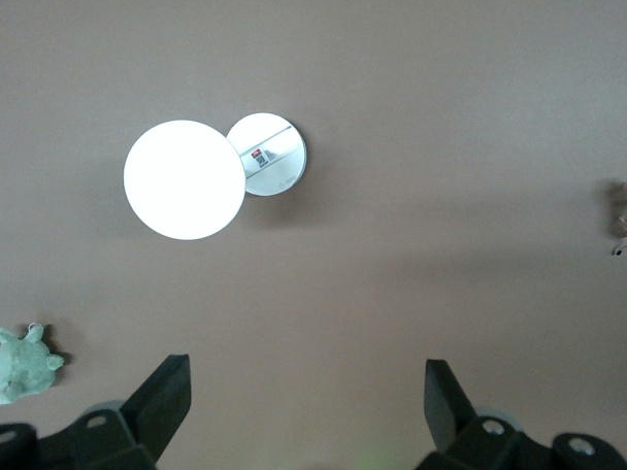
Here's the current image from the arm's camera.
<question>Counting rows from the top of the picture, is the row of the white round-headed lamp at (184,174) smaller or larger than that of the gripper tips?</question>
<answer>Smaller.</answer>
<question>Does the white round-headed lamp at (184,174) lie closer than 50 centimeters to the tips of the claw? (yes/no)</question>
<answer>Yes.</answer>
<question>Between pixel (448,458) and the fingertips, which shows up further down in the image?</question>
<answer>Pixel (448,458).</answer>
